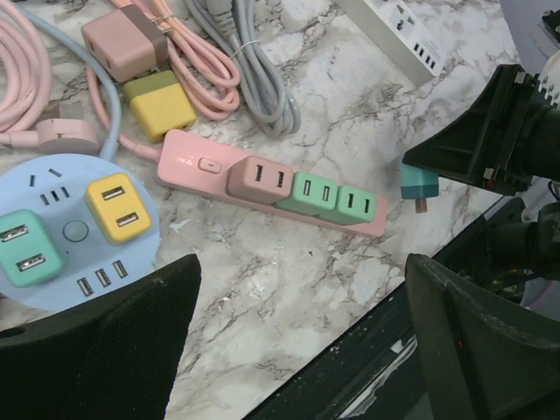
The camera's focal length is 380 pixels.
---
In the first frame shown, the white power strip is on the right.
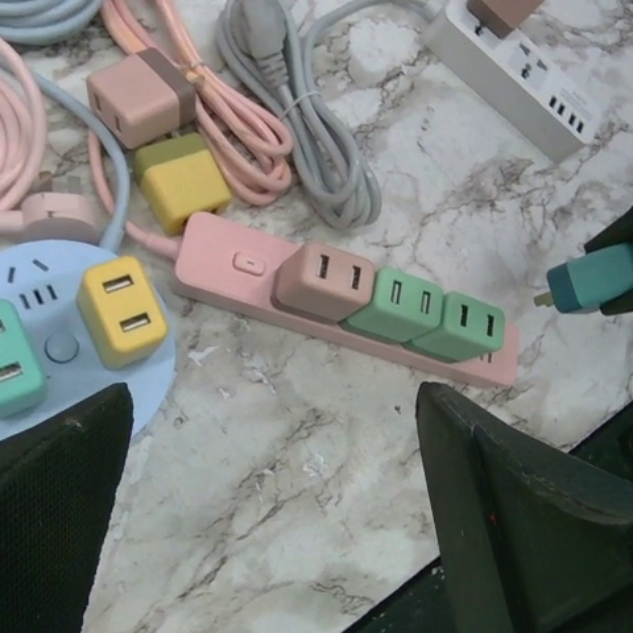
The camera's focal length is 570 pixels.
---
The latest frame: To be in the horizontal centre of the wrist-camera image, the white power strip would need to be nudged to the left.
